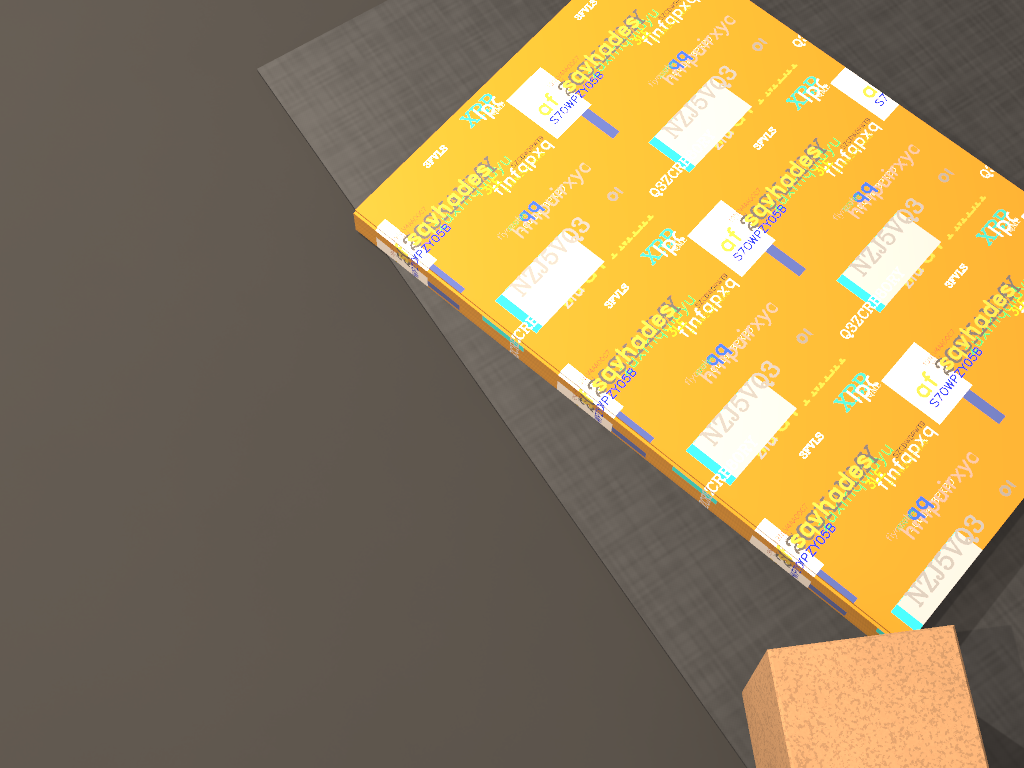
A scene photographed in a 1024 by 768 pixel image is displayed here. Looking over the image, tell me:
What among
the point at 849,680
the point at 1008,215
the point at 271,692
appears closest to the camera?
the point at 849,680

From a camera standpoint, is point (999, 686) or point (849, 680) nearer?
point (849, 680)

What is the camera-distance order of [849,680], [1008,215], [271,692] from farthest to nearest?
[1008,215] > [271,692] > [849,680]

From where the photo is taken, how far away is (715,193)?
605 mm

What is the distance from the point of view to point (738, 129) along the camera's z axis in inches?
24.23

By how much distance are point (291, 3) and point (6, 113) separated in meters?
0.11

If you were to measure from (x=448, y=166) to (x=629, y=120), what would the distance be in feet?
0.22

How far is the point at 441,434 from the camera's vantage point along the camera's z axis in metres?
0.58

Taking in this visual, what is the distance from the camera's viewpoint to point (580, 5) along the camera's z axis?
2.084 feet

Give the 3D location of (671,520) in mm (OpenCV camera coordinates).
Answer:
(52, 45, 571)

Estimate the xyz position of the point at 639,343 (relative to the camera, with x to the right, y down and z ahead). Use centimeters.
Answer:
(4.3, -1.4, 58.2)

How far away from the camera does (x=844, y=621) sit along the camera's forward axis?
55.8cm

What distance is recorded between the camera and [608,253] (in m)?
0.59

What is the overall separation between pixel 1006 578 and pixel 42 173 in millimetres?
361

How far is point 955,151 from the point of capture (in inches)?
24.14

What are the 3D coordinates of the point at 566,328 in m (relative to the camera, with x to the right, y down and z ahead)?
(0.018, -0.019, 0.584)

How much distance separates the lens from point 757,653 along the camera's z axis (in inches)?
21.80

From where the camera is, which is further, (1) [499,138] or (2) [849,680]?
(1) [499,138]

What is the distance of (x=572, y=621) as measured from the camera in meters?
0.56

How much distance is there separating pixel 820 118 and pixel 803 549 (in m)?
0.16

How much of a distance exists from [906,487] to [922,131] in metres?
0.14

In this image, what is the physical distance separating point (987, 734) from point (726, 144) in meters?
0.22
